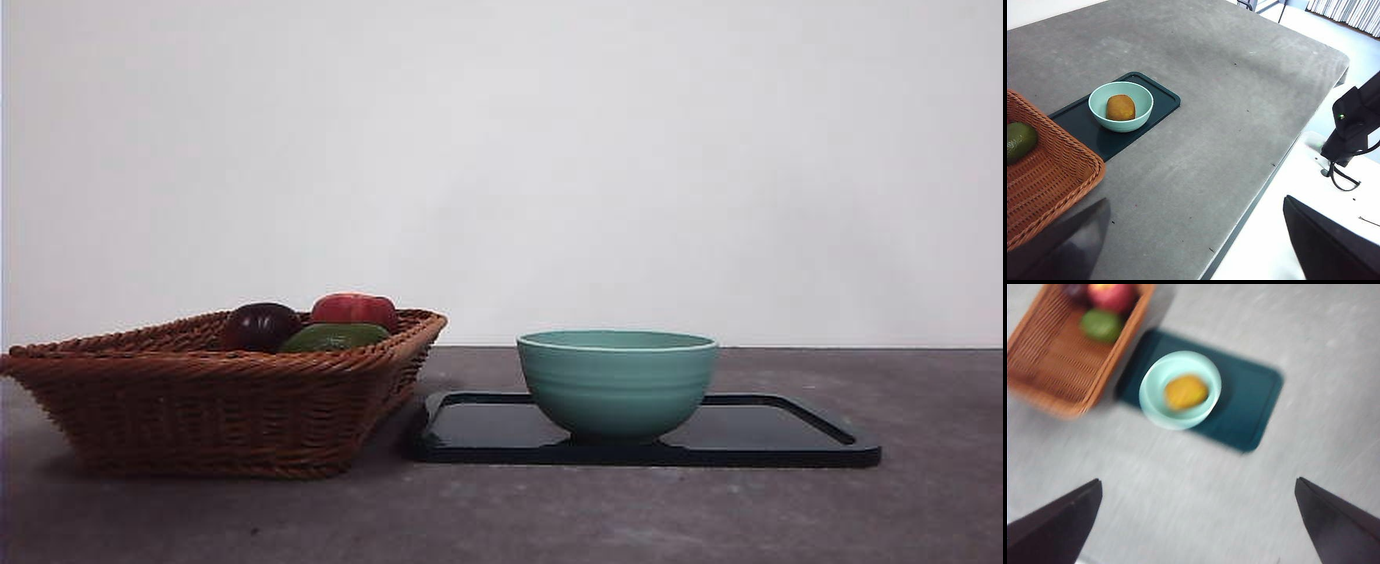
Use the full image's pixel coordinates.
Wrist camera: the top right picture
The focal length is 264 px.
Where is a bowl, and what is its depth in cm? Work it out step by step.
Pixel: (1100, 105)
Endpoints: (1088, 107), (1152, 107)
Size in the image = 1152 − 1088 = 64 px
Real size ≈ 11.8 cm
Depth = focal length × real size ÷ size in the image = 264 × 11.8 ÷ 64 = 48.7 cm
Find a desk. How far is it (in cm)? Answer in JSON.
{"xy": [1229, 87], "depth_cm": 69.1}
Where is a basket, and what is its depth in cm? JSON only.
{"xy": [1059, 170], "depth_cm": 45.1}
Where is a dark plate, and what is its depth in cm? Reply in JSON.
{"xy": [1159, 97], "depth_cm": 62.5}
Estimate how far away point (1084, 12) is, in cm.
84.9
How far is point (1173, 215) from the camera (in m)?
0.435
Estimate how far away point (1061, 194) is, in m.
0.425
